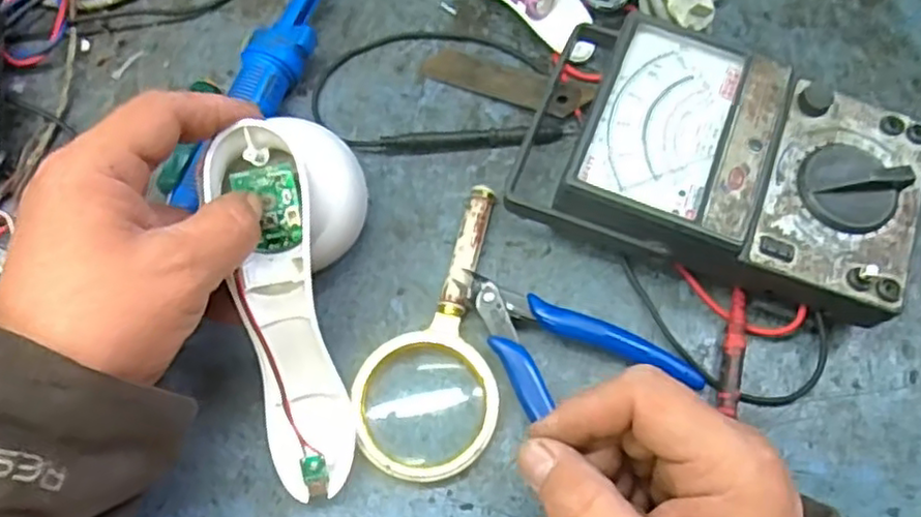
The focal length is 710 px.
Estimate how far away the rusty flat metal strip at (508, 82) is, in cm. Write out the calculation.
Edges: (424, 61), (589, 103)
Actual size ≈ 9.9 cm
Apparent size = √((589 - 424)² + (103 - 61)²) = 170 px
Distance = focal length × actual size / apparent size = 710 × 9.9 / 170 = 41.3 cm
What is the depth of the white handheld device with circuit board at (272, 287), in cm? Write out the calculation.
Edges: (238, 121), (337, 493)
Actual size ≈ 17.5 cm
Apparent size = √((337 - 238)² + (493 - 121)²) = 385 px
Distance = focal length × actual size / apparent size = 710 × 17.5 / 385 = 32.3 cm
